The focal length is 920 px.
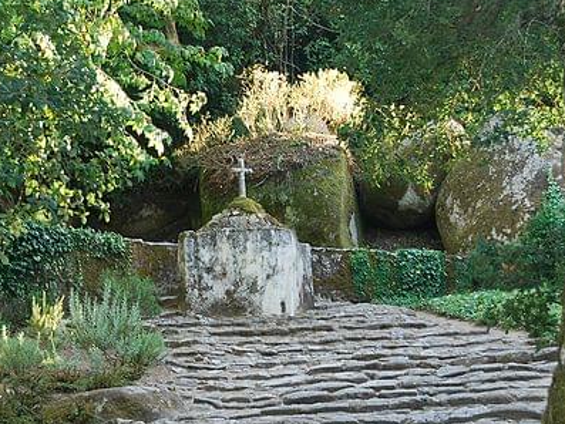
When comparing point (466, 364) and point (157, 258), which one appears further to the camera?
point (157, 258)

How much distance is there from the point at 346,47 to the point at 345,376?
424 cm

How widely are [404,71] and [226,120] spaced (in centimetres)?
1704

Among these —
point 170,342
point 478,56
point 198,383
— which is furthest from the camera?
point 170,342

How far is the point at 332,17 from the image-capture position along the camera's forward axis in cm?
788

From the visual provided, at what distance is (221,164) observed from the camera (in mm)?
22021

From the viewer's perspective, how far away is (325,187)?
21478mm

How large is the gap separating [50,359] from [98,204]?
1825 mm

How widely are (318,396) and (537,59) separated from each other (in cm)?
409

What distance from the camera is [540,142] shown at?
8.57 metres

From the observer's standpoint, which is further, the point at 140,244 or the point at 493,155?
the point at 493,155

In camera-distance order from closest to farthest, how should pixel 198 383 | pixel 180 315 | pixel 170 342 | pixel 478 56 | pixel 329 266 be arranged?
pixel 478 56
pixel 198 383
pixel 170 342
pixel 180 315
pixel 329 266

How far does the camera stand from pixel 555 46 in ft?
21.6

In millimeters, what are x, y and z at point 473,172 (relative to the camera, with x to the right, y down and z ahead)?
(4531, -917, 22100)

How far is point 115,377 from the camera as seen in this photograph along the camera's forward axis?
30.7 feet

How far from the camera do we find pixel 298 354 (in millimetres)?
12144

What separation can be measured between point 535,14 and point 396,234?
17.9 m

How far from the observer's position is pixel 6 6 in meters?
5.76

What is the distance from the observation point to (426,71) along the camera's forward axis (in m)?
6.98

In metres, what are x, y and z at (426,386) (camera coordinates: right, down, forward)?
(1.49, 1.82, 9.50)

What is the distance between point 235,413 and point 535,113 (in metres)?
3.91

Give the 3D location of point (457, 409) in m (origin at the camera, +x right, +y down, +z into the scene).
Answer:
(1.59, 1.79, 8.29)
